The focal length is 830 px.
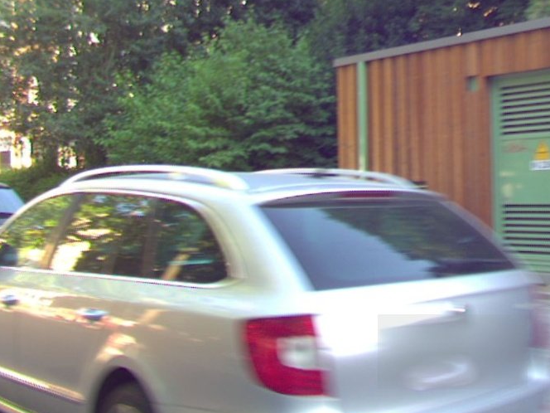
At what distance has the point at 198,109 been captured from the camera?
44.1 ft

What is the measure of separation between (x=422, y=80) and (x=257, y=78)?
4.42m

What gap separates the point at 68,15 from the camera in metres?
18.3

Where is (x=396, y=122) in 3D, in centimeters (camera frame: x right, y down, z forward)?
(158, -107, 1075)

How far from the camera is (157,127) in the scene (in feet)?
49.8

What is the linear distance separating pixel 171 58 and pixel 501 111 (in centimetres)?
1153

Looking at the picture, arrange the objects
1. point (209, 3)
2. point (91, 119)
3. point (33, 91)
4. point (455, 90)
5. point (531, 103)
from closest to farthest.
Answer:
point (531, 103) → point (455, 90) → point (91, 119) → point (209, 3) → point (33, 91)

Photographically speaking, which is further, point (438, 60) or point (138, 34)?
point (138, 34)

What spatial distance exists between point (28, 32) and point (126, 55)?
6.79ft

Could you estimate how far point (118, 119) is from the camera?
1792cm

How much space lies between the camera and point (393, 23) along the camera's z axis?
14.9m

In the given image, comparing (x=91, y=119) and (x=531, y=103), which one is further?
(x=91, y=119)

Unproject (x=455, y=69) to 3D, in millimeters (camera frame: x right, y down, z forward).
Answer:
(2189, -1621, 9861)

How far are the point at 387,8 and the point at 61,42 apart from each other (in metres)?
8.11

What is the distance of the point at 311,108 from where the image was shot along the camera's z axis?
45.9 feet

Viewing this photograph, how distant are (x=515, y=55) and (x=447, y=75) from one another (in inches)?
42.7

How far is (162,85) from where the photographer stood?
54.7ft

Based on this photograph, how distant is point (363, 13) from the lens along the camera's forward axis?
1453cm

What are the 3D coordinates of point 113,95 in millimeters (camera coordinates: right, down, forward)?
(-3272, -2275, 18388)

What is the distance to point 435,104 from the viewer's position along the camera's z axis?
10.1 m

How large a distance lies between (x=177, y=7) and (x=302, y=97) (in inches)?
225

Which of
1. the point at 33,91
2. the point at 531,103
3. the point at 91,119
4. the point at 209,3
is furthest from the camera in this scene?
the point at 33,91

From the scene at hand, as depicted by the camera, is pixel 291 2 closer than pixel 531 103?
No
